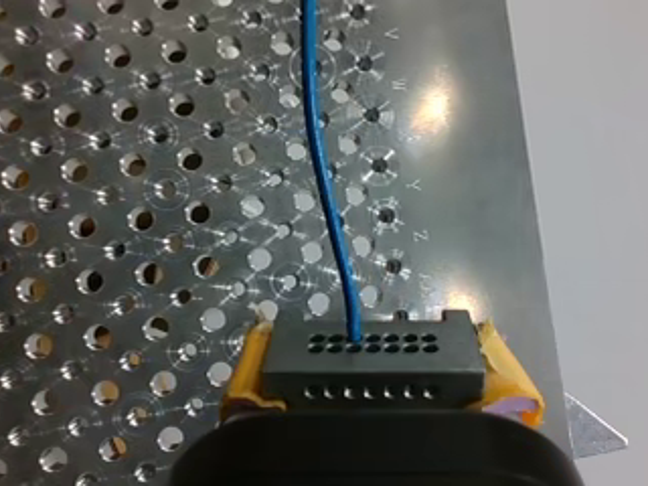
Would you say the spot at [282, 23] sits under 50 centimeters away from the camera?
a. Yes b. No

a

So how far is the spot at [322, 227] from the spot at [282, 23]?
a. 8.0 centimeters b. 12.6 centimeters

a

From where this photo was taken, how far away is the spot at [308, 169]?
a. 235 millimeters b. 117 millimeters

a

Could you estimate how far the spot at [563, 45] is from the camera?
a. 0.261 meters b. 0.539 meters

a

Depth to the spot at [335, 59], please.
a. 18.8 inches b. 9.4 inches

b

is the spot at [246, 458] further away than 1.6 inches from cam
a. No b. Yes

b

